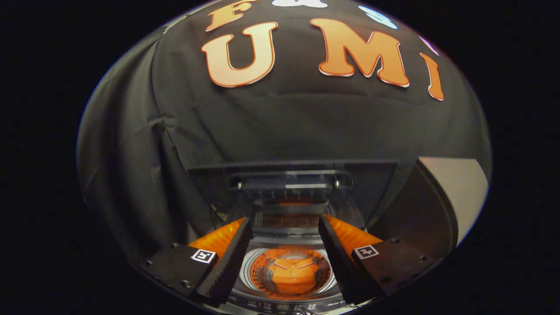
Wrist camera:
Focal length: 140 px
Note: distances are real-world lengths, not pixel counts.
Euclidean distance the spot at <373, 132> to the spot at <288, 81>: 38.7 cm.
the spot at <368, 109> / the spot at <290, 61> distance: 33.5 cm.
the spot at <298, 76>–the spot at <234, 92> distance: 24.4 cm.
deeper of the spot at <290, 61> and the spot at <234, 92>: The spot at <234, 92>.
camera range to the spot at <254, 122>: 52.3 cm.
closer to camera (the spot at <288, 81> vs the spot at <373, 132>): The spot at <288, 81>.
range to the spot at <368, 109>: 42.3 cm.
